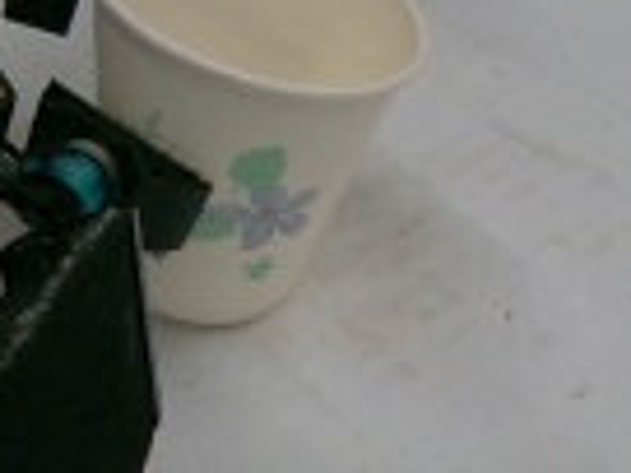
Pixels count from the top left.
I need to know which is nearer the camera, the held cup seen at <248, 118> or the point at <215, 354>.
It looks like the held cup seen at <248, 118> is nearer.
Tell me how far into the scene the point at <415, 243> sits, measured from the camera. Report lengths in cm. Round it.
28 centimetres or so.
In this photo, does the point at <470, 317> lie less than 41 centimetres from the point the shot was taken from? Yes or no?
yes
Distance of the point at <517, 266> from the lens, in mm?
273 millimetres from the camera.
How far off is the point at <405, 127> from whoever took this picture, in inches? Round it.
It's roughly 13 inches from the lens.
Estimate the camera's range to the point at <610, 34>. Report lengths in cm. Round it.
38 centimetres.
